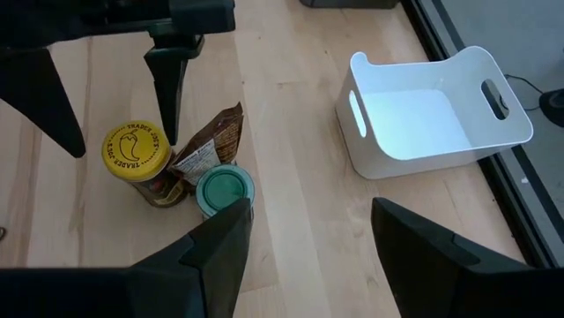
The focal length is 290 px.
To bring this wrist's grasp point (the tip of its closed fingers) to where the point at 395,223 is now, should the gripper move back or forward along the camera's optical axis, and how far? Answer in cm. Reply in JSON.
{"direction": "back", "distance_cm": 2.3}

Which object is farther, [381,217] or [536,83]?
[536,83]

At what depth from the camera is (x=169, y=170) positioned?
0.770 feet

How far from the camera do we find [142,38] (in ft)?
1.283

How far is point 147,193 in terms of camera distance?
25.2cm

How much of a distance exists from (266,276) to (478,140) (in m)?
0.327

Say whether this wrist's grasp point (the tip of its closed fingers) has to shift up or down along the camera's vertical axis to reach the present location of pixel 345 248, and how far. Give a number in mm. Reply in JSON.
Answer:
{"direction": "down", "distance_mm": 81}

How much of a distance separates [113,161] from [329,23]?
0.382 m

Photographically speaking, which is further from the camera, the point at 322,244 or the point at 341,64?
the point at 341,64

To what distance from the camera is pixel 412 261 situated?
3.04 inches

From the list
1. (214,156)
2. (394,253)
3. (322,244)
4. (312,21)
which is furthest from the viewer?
(312,21)

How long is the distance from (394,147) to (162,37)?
1.004ft

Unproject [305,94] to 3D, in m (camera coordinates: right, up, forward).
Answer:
(0.030, 0.089, 0.392)

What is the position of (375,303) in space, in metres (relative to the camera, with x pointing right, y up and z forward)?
(0.098, -0.152, 0.301)

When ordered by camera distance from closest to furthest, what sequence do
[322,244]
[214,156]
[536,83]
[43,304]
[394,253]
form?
[43,304], [394,253], [214,156], [322,244], [536,83]

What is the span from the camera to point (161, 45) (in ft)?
0.549

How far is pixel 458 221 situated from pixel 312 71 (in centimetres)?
27.4

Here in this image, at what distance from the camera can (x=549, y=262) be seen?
1.082ft

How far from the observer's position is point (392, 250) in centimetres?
8.8

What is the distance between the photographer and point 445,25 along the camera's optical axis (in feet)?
5.867

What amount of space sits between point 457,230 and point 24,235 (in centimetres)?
47.3

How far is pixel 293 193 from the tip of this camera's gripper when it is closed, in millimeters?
227

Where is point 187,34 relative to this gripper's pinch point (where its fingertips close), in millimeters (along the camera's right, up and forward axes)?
(-62, 86, 44)

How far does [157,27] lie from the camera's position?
0.541 ft

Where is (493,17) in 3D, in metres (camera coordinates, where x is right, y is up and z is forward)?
(1.414, 0.956, 1.901)

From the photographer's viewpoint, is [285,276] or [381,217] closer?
[381,217]

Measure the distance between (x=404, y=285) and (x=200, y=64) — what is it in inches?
14.91
